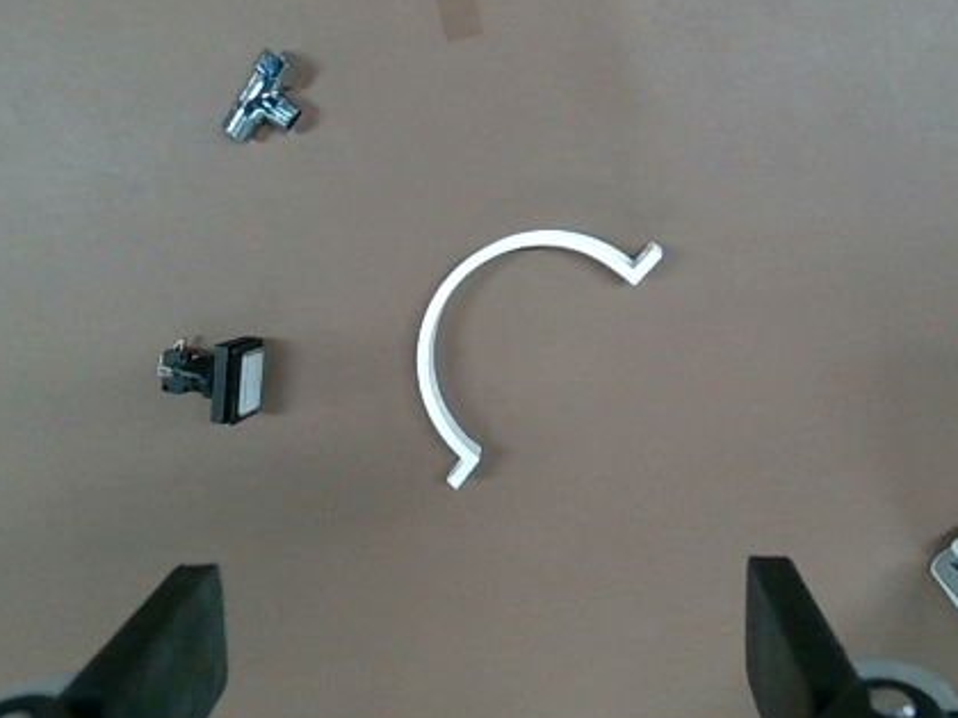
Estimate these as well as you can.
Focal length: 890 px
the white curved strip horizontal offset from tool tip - Right by 66 mm
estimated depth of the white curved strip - 545 mm
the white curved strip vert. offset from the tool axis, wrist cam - Up by 15 mm
